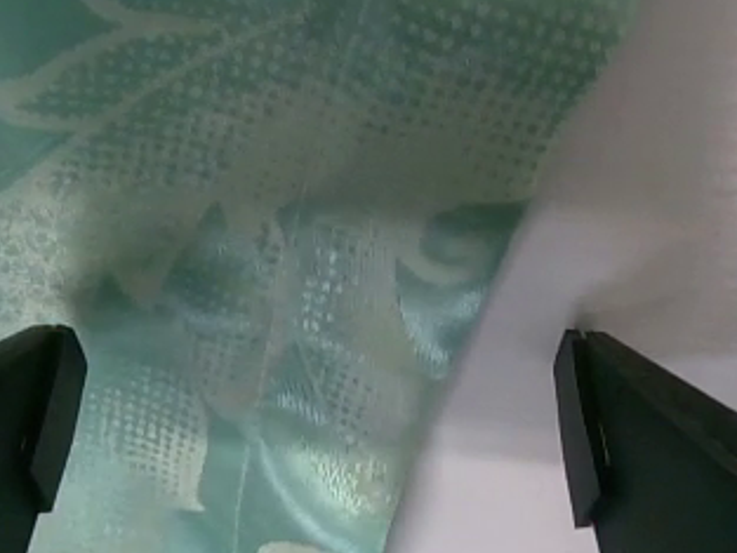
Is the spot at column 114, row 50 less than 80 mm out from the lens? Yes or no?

No

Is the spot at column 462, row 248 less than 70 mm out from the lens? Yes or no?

No

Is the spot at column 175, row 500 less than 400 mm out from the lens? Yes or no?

Yes

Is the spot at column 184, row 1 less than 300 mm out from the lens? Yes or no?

Yes

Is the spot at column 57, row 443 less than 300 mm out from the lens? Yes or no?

Yes

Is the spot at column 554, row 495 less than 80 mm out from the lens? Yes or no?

No

